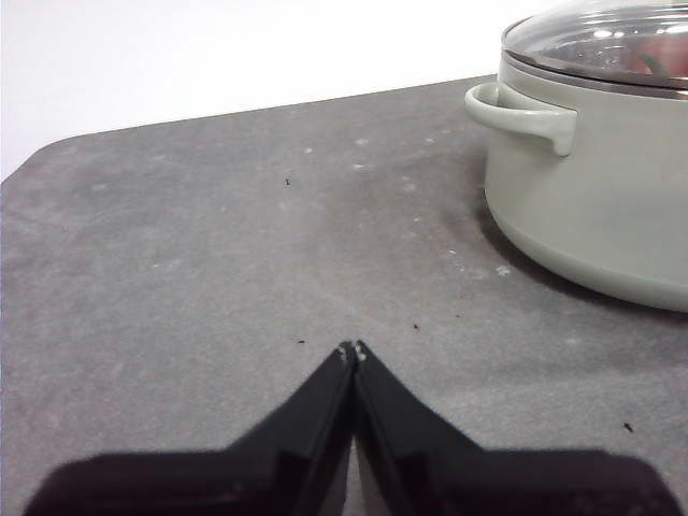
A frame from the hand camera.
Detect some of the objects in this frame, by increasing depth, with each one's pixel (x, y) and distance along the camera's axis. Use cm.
1. white pot: [588, 178]; 27.1 cm
2. glass lid: [641, 42]; 38.0 cm

